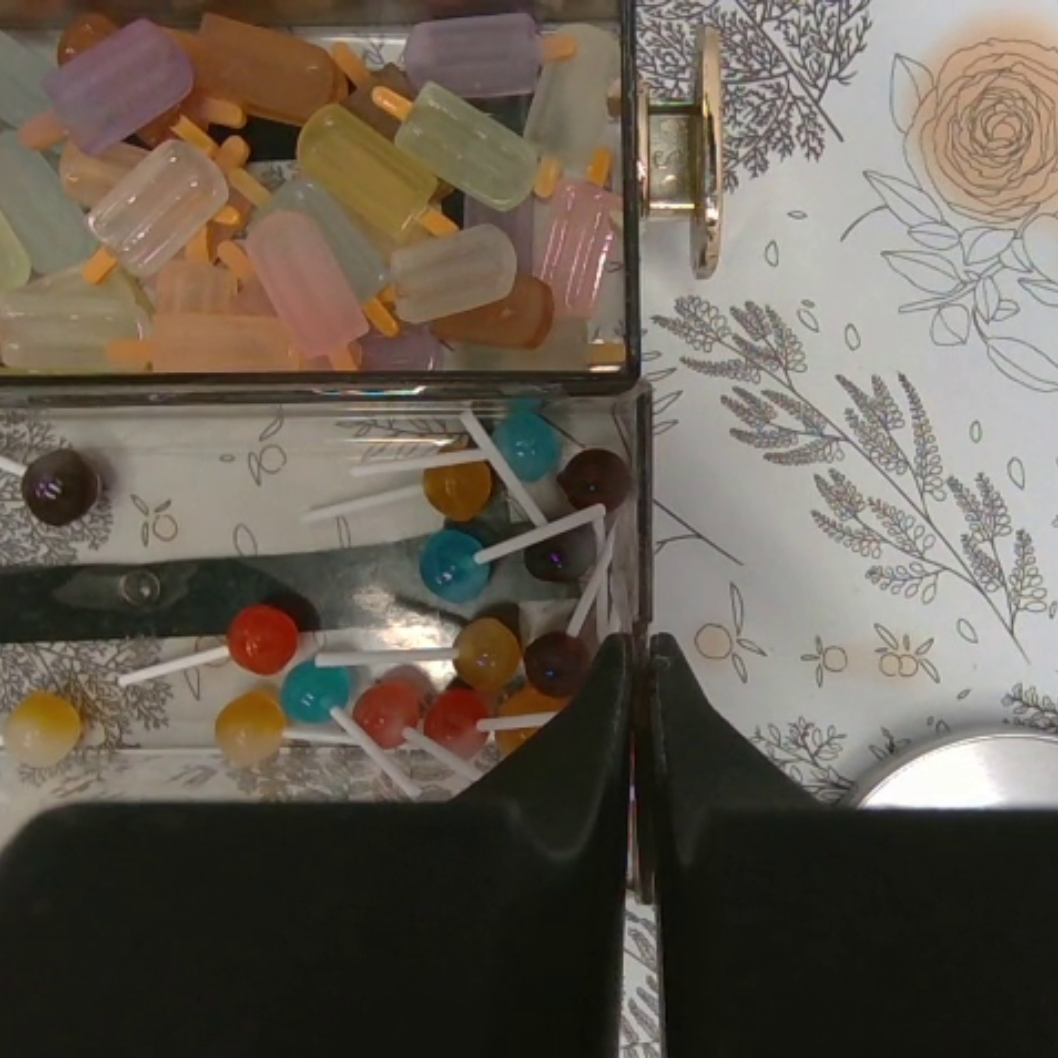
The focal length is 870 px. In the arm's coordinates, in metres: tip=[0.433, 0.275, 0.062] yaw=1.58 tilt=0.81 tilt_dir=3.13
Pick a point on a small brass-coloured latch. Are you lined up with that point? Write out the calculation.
Small brass-coloured latch: pixel (682, 131)
Going straight down, the gripper lands at: (641, 620)
Error right in the picture ≈ 0.008 m
Error up in the picture ≈ 0.096 m
Picture right, in the arm's axes = (cos(yaw), sin(yaw)) = (cos(1.58), sin(1.58)) = (-0.009, 1.000)
Picture up, in the arm's axes = (-sin(yaw), cos(yaw)) = (-1.000, -0.009)
Move = error right × picture right + error up × picture up = 0.008 × (-0.009, 1.000) + 0.096 × (-1.000, -0.009) = (-0.096, 0.007) m
Goal = tip + move = (0.433, 0.275) + (-0.096, 0.007) = (0.337, 0.282) m
Length of the move = √((-0.096)² + 0.007²) = 0.096 m
Lined up (within 0.02 m)? 0.096 ≥ 0.02, so no
